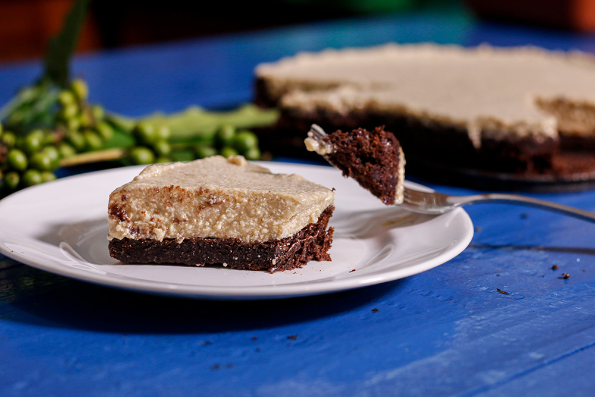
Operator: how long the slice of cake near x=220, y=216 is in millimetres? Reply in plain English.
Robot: Somewhere around 90 mm.
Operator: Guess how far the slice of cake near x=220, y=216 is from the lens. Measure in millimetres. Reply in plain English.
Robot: That's 391 mm.
